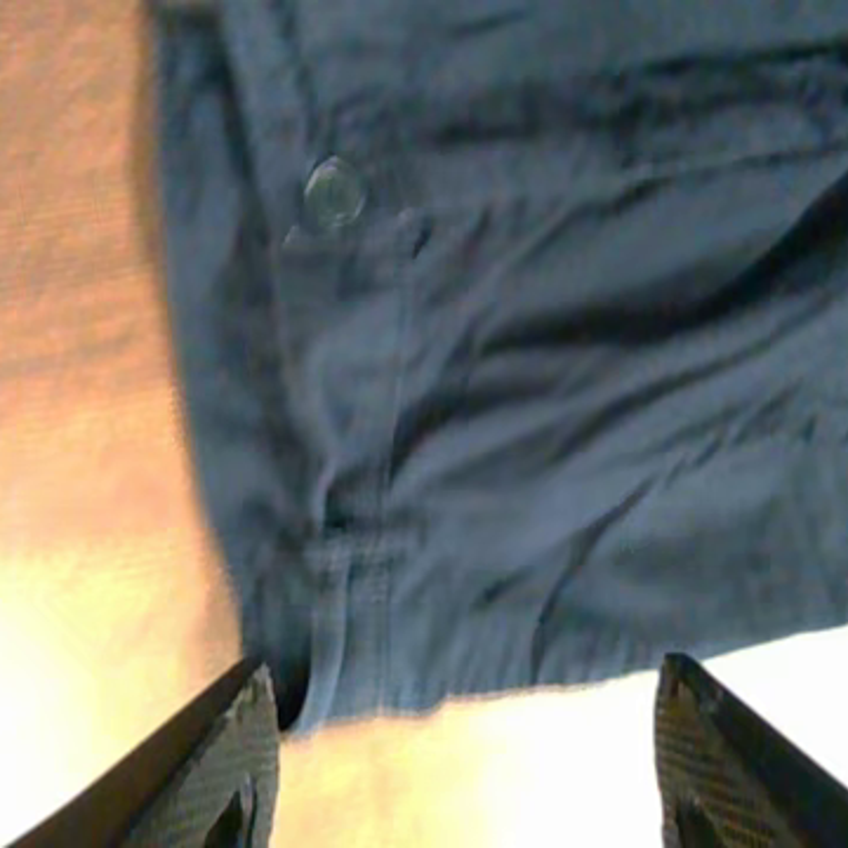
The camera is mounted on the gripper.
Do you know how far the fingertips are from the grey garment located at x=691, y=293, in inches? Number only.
8.6
